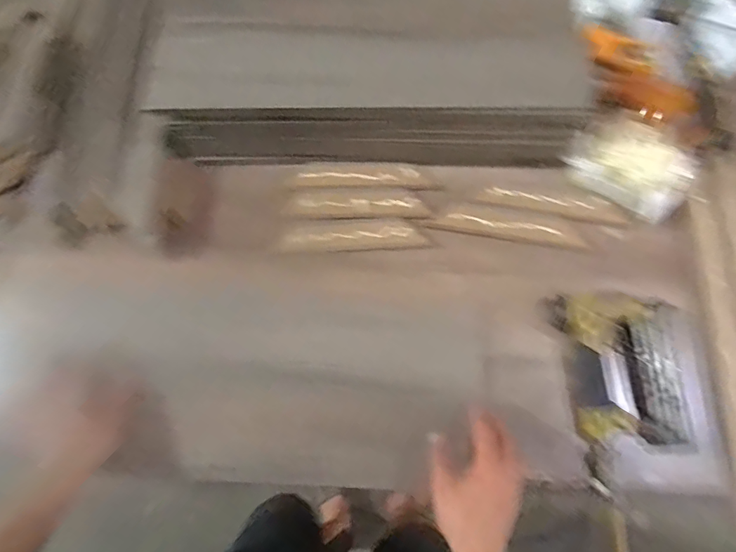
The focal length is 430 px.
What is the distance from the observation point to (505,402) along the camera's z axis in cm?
50.6

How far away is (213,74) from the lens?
21.43 inches

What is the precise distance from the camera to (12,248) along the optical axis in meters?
0.636

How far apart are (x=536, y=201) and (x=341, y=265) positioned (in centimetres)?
28.7

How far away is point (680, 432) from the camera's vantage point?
470 millimetres

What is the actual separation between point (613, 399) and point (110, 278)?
67.5 cm

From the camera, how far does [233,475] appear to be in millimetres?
527

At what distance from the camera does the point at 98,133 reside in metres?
0.611

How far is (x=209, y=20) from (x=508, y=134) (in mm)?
401

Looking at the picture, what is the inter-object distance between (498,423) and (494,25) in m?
0.515

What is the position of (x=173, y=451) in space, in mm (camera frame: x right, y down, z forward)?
(-234, 212, 530)

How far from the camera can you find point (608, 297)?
52.9cm

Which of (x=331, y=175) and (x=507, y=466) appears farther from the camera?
(x=331, y=175)

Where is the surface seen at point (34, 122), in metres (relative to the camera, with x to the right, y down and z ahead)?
(-0.467, -0.216, 0.629)

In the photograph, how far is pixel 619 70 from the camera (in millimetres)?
590

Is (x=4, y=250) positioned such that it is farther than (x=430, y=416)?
Yes

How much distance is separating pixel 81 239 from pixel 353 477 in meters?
0.489

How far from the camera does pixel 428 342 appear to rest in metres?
0.527

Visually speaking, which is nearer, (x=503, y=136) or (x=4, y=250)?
(x=503, y=136)

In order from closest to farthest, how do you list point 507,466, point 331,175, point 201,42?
1. point 507,466
2. point 201,42
3. point 331,175

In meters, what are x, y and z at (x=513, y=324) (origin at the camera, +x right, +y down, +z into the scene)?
(0.186, 0.062, 0.535)

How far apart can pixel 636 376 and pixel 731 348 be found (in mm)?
135

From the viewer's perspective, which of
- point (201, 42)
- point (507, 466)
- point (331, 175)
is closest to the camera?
point (507, 466)
